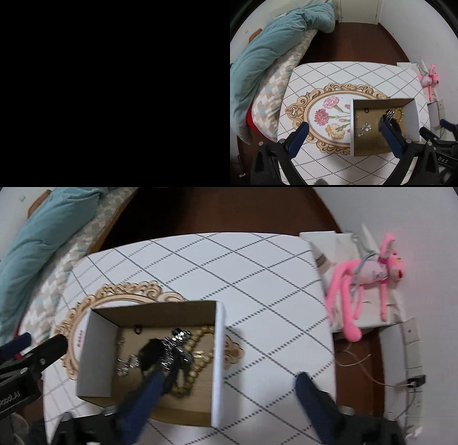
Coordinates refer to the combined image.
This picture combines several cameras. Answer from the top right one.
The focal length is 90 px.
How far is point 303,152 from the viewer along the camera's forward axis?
19.6 centimetres

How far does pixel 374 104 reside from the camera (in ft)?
0.679

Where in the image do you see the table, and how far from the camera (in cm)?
(344, 74), 29.7 cm

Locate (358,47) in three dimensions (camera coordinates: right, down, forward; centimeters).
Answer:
(18.0, -64.7, 102.0)

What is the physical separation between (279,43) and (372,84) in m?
0.418

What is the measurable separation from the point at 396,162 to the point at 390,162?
2.1 centimetres

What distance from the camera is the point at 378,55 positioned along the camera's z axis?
96.8cm

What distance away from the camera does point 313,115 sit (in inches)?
9.49

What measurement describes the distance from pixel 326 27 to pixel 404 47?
103.4 centimetres

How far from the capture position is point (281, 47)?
0.268 m

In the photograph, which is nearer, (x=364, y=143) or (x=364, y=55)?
(x=364, y=143)

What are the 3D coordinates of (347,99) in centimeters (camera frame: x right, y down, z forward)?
(0.8, 0.8, 26.0)

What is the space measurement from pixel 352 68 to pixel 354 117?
175mm

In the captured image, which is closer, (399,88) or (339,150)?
(339,150)

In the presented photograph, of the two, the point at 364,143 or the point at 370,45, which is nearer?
the point at 364,143

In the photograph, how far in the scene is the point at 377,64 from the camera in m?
0.315

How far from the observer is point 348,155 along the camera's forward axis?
19.5cm

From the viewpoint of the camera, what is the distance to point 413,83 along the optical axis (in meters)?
0.282
